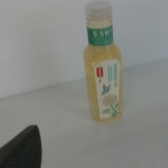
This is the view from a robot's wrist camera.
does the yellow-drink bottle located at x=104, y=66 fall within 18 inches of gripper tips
Yep.
